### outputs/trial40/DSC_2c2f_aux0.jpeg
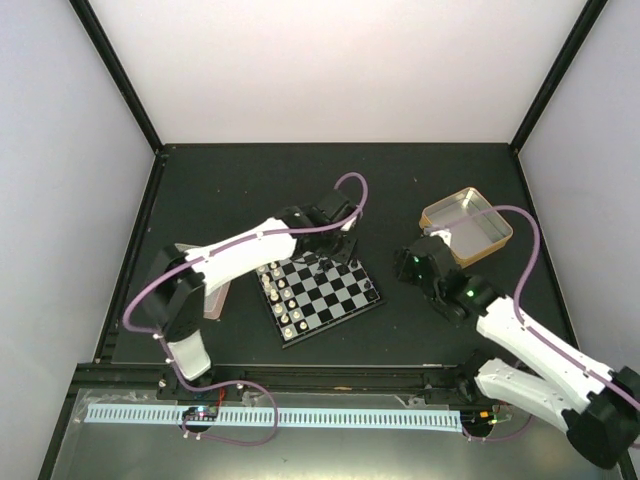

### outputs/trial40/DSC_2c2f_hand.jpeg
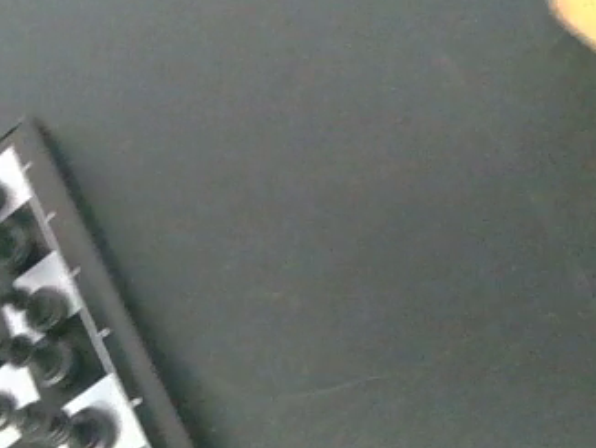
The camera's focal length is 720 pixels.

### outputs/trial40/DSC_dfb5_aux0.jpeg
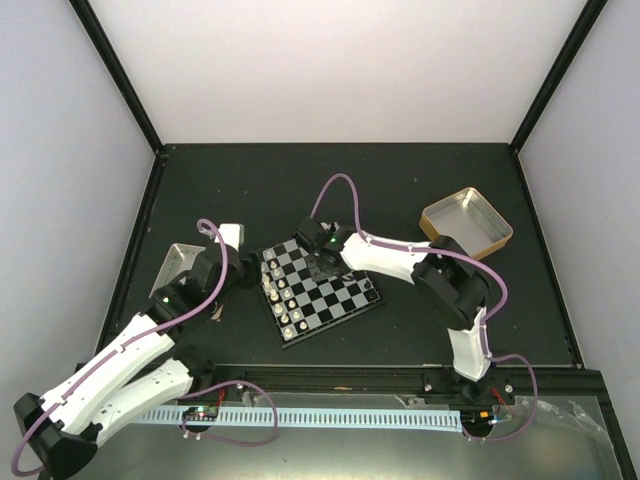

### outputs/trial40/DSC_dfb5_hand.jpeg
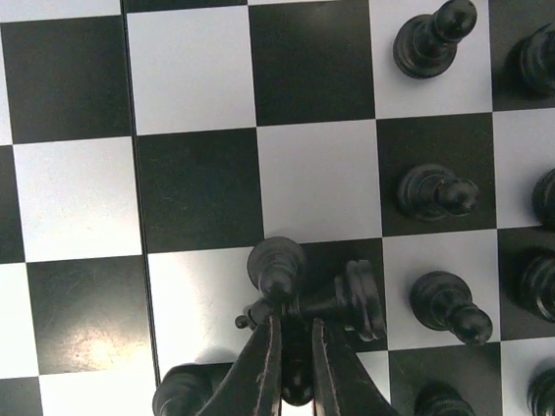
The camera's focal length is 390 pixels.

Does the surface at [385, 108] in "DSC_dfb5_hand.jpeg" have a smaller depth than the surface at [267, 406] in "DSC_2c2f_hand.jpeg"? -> yes
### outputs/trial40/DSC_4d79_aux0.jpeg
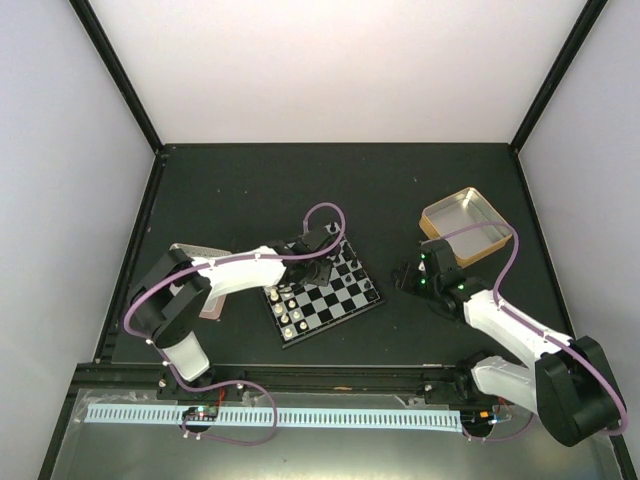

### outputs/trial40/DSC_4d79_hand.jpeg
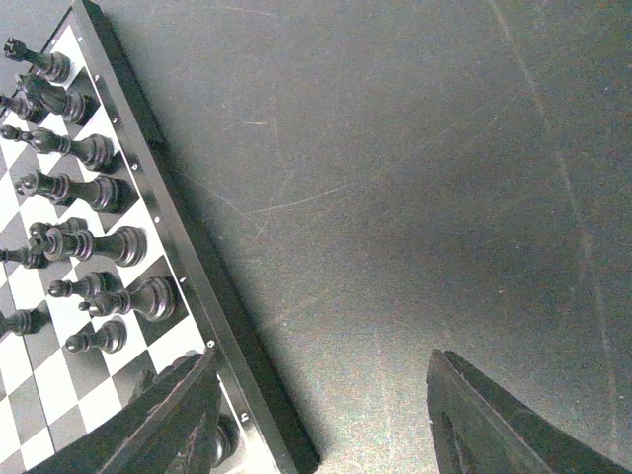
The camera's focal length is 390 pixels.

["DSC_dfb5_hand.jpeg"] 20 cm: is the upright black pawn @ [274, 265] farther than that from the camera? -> no
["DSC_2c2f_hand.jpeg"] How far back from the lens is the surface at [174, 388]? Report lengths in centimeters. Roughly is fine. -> approx. 27 cm
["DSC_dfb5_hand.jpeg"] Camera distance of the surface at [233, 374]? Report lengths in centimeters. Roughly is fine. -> approx. 7 cm
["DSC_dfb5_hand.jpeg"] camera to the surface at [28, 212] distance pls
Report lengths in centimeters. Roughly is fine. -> approx. 10 cm
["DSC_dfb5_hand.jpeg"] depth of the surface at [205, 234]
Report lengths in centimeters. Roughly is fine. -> approx. 10 cm
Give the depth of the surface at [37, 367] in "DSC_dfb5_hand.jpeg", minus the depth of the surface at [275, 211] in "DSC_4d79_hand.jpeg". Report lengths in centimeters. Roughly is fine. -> -6 cm
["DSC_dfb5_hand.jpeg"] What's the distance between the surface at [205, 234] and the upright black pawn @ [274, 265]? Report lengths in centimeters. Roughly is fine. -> approx. 3 cm
